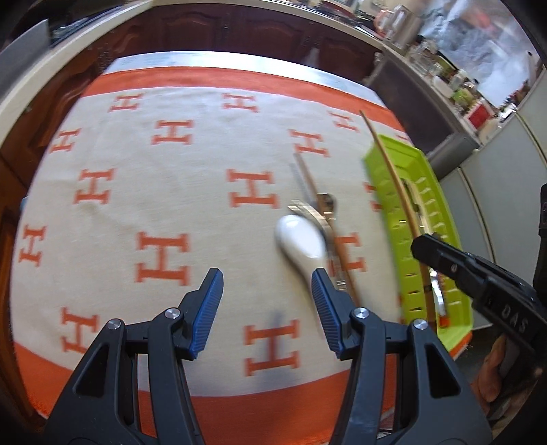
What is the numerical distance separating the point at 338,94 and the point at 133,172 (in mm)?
392

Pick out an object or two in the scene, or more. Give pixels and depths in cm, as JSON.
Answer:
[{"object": "white spoon", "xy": [301, 240], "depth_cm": 18.1}, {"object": "fork", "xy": [308, 214], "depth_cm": 21.0}, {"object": "green tray", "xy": [446, 218], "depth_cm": 23.0}, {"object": "metal spoon", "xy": [327, 202], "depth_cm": 21.1}, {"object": "cloth", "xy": [171, 192], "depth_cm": 18.6}]

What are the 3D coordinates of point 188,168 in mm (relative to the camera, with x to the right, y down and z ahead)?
(-81, -47, 202)

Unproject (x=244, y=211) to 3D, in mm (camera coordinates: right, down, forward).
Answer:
(-22, -3, 196)

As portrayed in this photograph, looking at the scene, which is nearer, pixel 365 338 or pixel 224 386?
pixel 365 338

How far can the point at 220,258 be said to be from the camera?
0.172 meters

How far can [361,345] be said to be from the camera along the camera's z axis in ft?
0.190

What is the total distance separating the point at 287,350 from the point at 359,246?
5.16 inches

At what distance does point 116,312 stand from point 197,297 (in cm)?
10.8

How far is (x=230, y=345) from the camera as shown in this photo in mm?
142

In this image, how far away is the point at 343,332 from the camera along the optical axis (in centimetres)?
6.9

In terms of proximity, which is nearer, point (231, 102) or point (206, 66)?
point (231, 102)

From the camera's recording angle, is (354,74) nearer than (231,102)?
No

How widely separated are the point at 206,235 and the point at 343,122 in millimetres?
285

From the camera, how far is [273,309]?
163 millimetres

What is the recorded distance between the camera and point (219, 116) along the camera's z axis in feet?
0.807

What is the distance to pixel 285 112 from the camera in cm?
28.2

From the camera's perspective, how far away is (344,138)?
29.4 cm
